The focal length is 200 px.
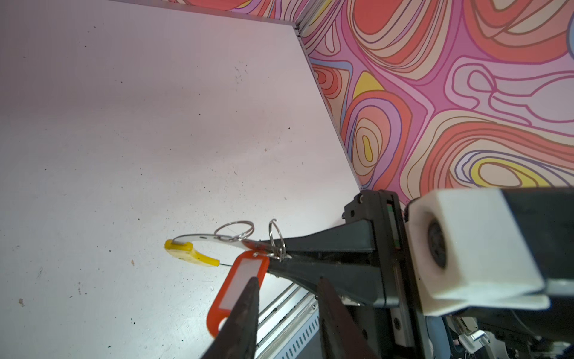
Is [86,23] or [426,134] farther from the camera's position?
[426,134]

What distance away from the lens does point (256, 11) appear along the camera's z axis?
66.6 cm

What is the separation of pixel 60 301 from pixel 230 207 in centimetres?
28.4

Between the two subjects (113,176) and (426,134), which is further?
(426,134)

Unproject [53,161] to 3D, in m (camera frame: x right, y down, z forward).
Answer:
(-0.381, -0.022, 0.325)

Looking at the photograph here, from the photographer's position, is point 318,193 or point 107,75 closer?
point 107,75

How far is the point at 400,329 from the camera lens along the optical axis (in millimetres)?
120

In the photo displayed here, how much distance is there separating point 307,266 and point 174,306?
36.9cm

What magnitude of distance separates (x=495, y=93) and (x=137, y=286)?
2.738 feet

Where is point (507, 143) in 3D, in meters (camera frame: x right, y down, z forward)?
(0.523, -0.073, 0.479)

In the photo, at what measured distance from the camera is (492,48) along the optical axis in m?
0.452

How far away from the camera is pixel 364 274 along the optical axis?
122 mm

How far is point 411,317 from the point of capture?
0.398 feet

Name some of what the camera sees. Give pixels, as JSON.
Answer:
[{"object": "keyring", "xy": [198, 238]}]

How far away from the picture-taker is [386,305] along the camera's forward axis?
11.8 cm

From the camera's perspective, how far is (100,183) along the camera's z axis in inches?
13.76

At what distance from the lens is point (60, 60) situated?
1.177 ft
